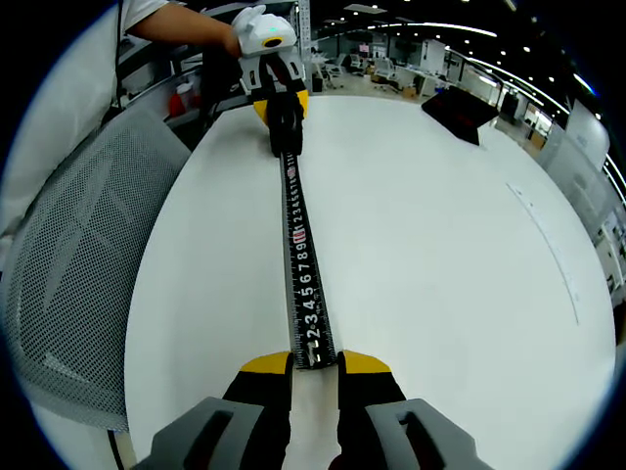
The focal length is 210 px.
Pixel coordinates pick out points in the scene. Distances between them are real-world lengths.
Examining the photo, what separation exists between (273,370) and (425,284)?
139 millimetres

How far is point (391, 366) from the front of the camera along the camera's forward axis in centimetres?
12.2

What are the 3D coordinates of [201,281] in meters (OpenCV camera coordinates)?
(-0.102, 0.029, 0.160)

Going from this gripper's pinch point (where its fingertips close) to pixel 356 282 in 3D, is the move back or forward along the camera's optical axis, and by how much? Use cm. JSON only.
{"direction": "forward", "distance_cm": 3.5}

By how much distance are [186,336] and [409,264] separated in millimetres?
198

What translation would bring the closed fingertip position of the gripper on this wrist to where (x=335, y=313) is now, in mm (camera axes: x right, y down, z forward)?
(10, -14, 21)

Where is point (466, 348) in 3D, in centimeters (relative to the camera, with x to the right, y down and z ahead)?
(12.3, 8.2, 12.3)

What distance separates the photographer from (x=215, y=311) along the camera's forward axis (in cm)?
14.6

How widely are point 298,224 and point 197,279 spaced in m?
0.10

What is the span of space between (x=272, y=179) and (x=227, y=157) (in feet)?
0.37

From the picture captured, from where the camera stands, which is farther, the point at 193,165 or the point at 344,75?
the point at 344,75

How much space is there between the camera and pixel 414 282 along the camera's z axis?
159mm

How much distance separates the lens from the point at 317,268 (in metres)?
0.16

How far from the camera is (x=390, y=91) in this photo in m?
3.14

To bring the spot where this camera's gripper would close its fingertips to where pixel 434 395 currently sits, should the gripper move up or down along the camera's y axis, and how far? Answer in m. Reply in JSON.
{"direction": "down", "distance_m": 0.047}

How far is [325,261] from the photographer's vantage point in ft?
0.56

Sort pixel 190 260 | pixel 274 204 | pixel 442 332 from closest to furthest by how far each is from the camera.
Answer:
pixel 442 332 < pixel 190 260 < pixel 274 204

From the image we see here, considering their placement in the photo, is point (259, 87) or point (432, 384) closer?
point (432, 384)

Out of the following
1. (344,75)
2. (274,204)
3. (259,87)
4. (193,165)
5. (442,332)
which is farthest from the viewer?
(344,75)

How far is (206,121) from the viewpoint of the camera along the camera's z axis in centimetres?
88.6

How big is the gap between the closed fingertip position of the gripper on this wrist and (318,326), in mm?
12

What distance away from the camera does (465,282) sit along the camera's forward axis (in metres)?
0.16

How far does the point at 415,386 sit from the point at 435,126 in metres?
0.51

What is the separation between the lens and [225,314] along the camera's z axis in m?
0.14

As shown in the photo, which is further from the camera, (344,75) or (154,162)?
(344,75)

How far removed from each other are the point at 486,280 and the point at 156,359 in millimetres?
317

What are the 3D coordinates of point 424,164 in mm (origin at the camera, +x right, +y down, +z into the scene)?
(162, -127, 262)
